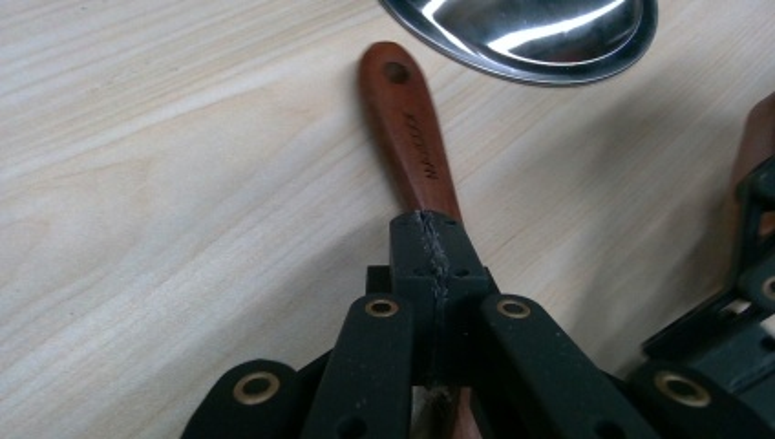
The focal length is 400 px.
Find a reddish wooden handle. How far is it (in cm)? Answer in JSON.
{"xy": [392, 79], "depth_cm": 13.4}
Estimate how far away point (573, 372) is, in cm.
5.5
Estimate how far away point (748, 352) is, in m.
0.092
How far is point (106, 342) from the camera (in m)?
0.101
